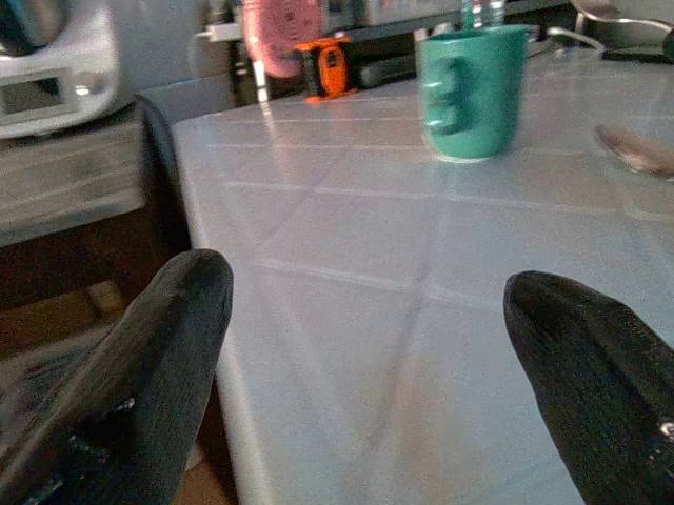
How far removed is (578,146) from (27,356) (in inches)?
41.56

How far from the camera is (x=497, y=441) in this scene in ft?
0.439

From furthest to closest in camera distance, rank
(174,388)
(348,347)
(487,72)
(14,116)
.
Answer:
1. (14,116)
2. (487,72)
3. (348,347)
4. (174,388)

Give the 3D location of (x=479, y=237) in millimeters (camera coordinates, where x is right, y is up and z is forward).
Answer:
(78, 7, 242)

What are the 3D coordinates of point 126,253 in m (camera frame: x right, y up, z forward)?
(-0.222, -0.003, 0.439)

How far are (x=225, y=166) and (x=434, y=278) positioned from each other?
0.290 metres

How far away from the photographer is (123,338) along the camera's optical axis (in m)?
0.065

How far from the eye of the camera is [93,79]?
679 millimetres

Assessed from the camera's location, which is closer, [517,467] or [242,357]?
[517,467]

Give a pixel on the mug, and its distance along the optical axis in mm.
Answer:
(471,91), 304 mm

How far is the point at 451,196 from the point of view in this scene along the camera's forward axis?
29.4cm

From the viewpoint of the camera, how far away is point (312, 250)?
256 mm

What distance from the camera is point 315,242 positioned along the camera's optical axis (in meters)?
0.265

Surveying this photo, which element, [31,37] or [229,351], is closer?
[229,351]

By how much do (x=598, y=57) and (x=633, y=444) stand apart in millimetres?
772

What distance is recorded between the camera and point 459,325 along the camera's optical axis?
0.597ft

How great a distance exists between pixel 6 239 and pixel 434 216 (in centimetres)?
37.6

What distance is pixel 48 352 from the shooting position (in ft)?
2.931
